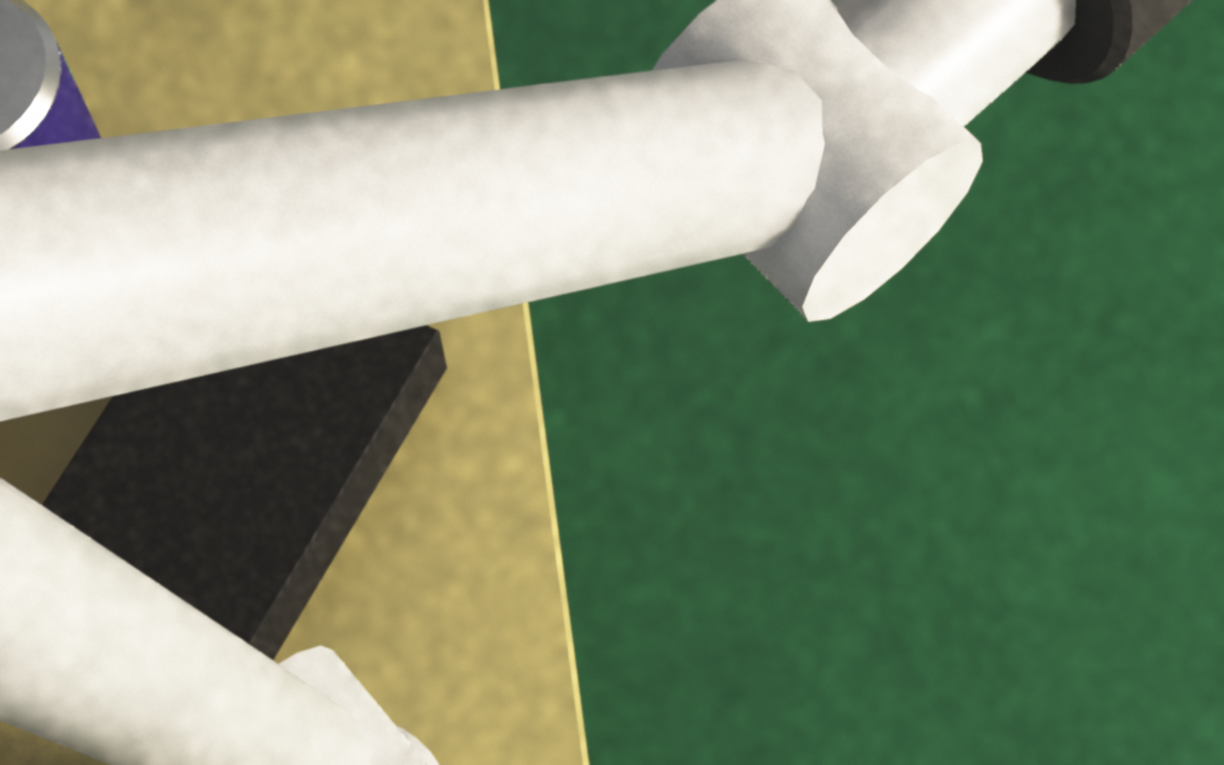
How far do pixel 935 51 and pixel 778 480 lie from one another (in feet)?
3.29

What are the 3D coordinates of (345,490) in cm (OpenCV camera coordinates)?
(-9.5, 3.9, 80.3)

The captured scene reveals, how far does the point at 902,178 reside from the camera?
474mm

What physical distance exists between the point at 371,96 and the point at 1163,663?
2.490 ft

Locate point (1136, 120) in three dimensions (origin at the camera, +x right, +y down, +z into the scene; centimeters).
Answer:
(37.2, -18.6, 159.1)

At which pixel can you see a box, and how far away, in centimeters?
[249,474], 80.3 centimeters

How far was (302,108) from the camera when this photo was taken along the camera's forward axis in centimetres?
90.3

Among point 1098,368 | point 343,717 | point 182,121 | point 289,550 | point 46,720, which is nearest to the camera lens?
point 46,720

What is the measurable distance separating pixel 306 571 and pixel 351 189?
1.441ft

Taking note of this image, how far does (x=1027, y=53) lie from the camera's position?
0.51 metres

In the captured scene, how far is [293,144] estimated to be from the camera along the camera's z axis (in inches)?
14.88

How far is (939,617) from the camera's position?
145.2 centimetres

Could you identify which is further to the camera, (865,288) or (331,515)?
(331,515)

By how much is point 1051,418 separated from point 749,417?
203 mm

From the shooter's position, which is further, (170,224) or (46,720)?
(46,720)

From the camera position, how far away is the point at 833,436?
1502 mm

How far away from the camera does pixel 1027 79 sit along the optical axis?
160.5 cm

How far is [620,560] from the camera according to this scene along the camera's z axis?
4.824 feet
